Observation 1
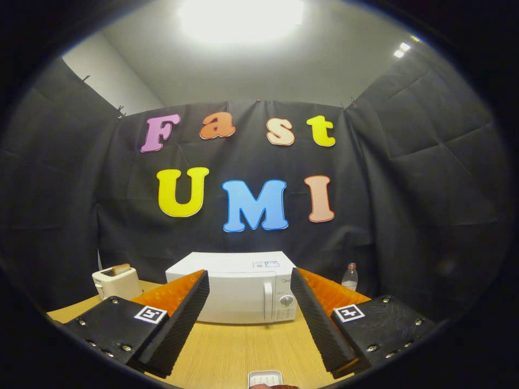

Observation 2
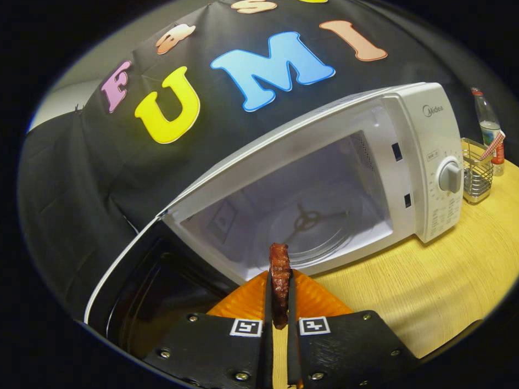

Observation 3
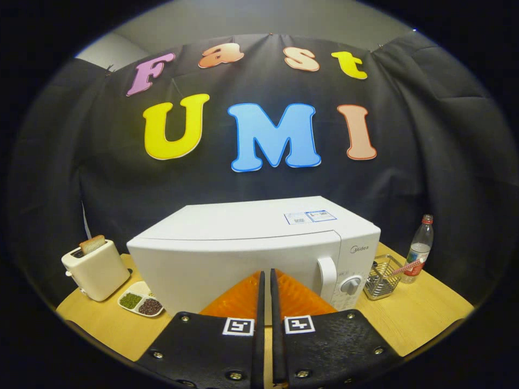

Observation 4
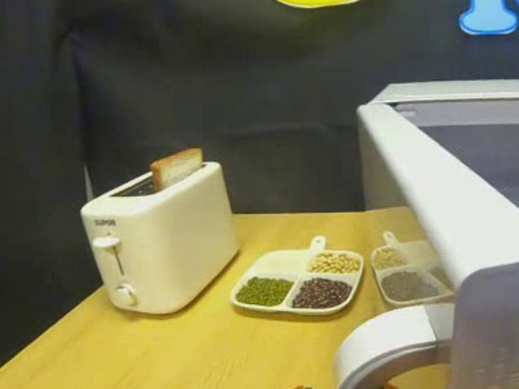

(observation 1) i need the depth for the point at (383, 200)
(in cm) 76
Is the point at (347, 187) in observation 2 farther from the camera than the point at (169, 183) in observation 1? no
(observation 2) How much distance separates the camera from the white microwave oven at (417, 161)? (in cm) 12
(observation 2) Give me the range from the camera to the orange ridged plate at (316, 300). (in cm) 8
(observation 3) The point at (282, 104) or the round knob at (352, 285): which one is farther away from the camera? point at (282, 104)
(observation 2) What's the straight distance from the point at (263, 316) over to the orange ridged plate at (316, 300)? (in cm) 3
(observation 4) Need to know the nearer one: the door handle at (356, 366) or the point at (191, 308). door handle at (356, 366)
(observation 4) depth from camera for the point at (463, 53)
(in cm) 71
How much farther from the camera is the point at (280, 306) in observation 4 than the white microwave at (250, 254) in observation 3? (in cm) 30
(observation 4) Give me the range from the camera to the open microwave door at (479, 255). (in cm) 10
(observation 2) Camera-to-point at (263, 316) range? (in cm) 7
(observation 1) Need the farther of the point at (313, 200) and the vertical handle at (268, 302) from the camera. point at (313, 200)
